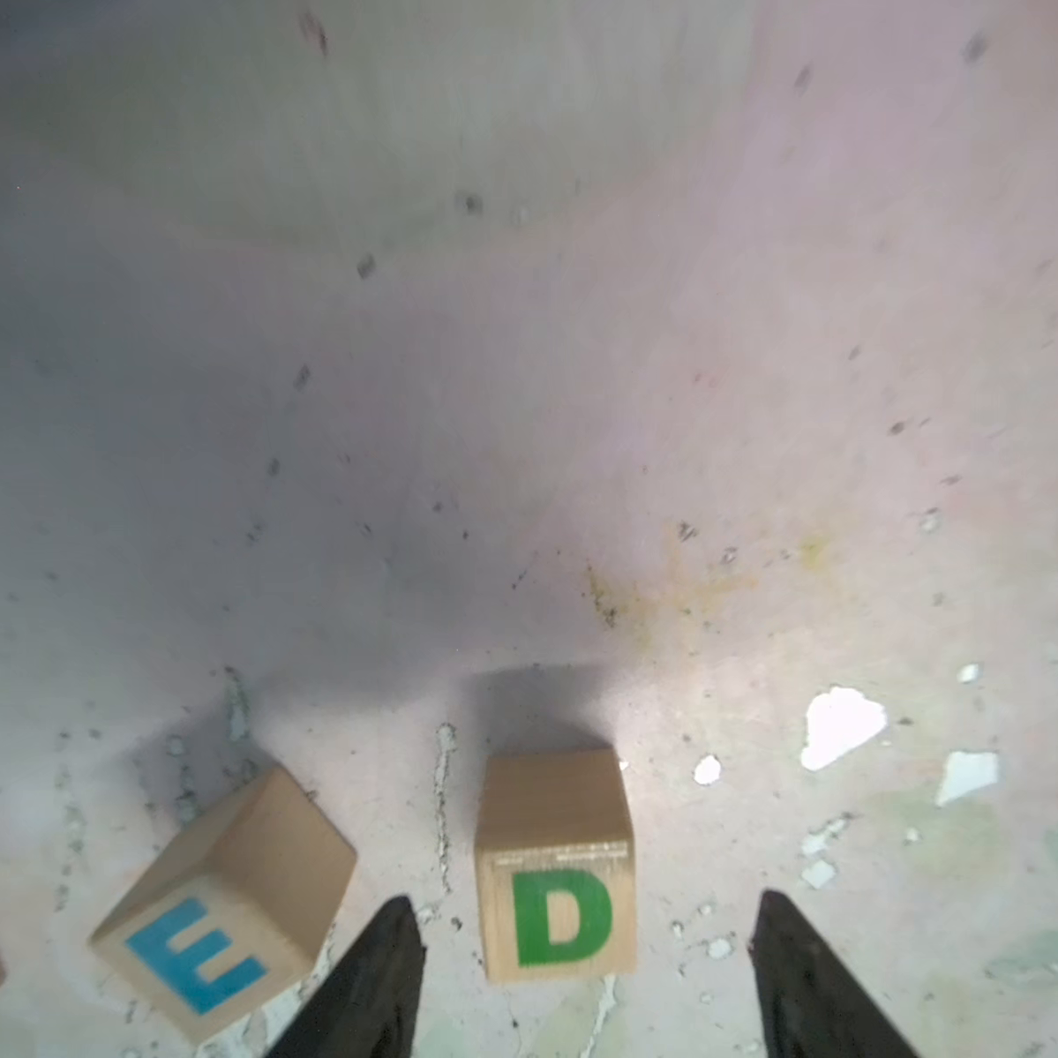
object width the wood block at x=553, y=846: 3 centimeters
